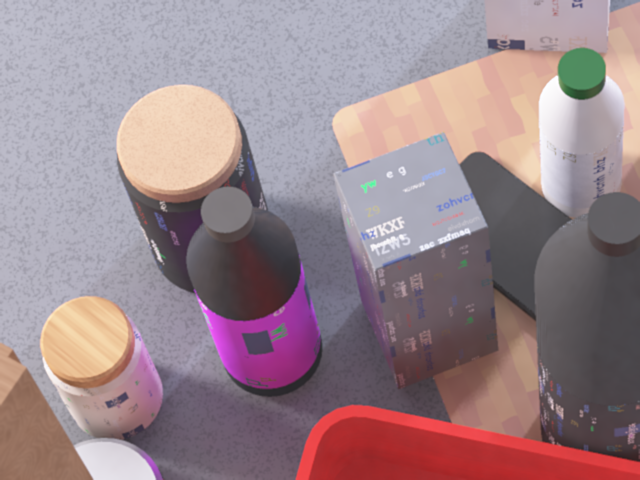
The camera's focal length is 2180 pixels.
Can you tell if the box at (420, 258) is closer to the camera than the spot at (4, 129)?
(A) No (B) Yes
B

Can you tell if the spot at (471, 167) is closer to the camera than the spot at (239, 202)?
(A) No (B) Yes
A

How far is the spot at (53, 166) from me, looking through this camera?
(A) 2.6 feet (B) 5.1 feet
B

how far between the jar at (181, 167) and the bottle at (581, 133)
(A) 0.1 feet (B) 0.2 feet (C) 0.4 feet (D) 0.8 feet
D

